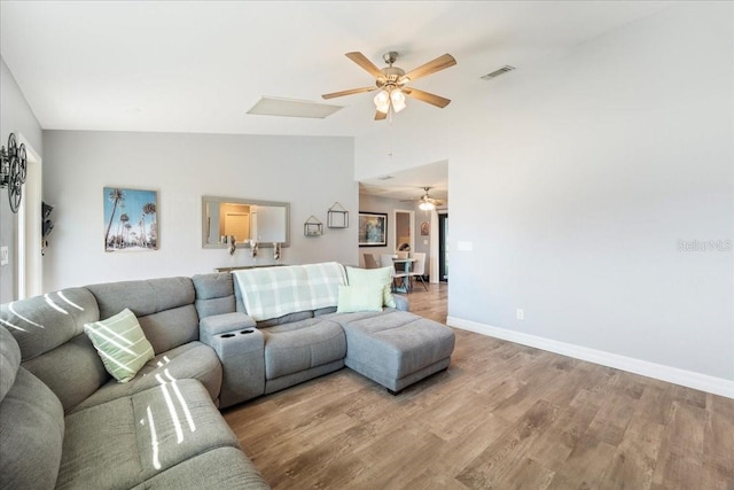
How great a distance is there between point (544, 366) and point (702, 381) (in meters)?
1.11

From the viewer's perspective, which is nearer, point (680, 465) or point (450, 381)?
point (680, 465)

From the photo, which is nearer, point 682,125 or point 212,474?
point 212,474

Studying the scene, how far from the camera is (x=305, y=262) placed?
18.1 feet

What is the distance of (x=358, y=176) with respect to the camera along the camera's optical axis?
19.2ft

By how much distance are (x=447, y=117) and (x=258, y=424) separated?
4.02 meters

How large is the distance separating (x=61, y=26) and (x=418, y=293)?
6314mm

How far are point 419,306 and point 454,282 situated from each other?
140 cm

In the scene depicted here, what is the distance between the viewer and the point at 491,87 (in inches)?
150

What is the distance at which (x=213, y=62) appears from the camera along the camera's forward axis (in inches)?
104

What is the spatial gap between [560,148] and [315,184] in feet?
11.9

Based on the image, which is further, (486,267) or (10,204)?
(486,267)

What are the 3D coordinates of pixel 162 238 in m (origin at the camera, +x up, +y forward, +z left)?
(0.09, 4.33, 2.74)

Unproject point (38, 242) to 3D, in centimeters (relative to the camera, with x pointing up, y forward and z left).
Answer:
(3, 353, 358)

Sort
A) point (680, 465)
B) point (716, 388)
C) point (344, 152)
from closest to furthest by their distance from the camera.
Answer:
point (680, 465), point (716, 388), point (344, 152)

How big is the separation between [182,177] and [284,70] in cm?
243

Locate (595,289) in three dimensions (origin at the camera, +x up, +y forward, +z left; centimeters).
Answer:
(-43, 312, -220)

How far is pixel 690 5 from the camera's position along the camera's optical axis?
8.45ft

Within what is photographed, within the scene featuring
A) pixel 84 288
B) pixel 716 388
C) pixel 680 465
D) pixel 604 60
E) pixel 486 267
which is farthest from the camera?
pixel 486 267

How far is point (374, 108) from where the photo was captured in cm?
431

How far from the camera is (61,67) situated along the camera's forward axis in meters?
2.46

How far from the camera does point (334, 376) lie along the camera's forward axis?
279cm

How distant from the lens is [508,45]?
297 centimetres
